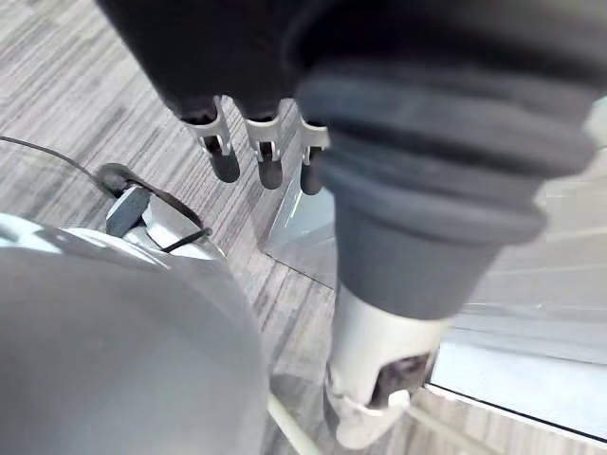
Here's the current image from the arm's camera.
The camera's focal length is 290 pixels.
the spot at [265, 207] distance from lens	65.7 cm
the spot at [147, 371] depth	11.9 cm
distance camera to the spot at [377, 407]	11.0 cm
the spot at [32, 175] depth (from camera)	50.6 cm
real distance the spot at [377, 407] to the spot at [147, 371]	9.4 cm
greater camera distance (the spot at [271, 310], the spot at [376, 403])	the spot at [271, 310]
